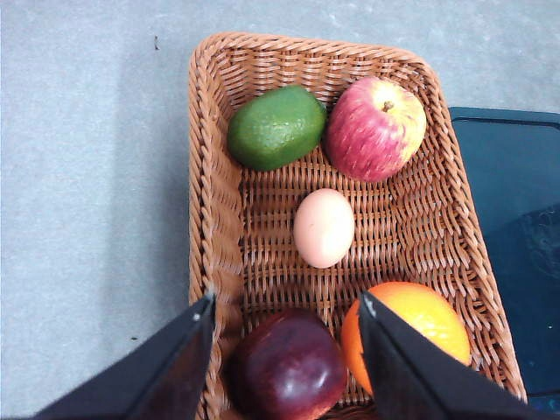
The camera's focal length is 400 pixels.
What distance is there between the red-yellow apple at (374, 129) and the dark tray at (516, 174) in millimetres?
193
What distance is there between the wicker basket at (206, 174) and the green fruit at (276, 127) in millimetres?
62
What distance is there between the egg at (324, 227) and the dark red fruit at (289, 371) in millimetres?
98
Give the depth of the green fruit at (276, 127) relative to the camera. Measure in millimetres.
278
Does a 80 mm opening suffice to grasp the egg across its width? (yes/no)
yes
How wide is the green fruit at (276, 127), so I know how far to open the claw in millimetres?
53
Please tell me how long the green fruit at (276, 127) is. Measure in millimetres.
78
